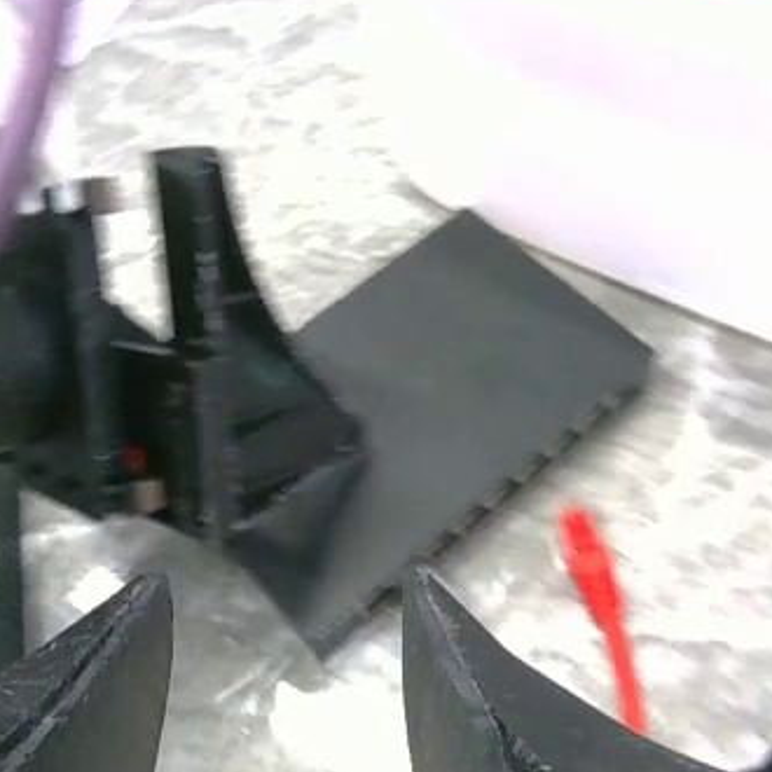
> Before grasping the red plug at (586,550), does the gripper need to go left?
no
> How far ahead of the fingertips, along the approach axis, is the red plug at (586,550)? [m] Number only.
0.099
